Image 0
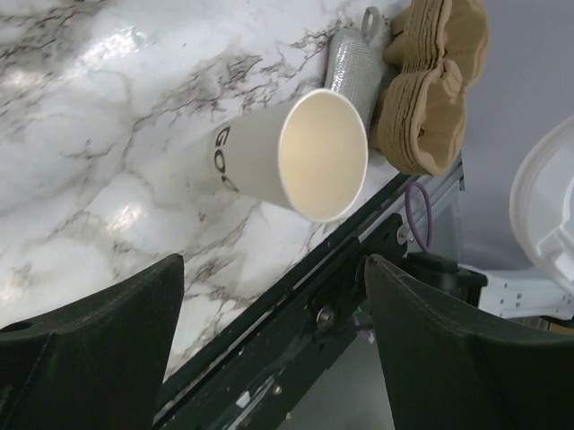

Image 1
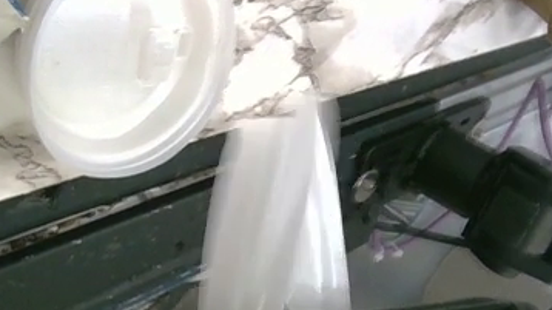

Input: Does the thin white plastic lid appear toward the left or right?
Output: left
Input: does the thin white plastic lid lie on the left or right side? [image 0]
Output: right
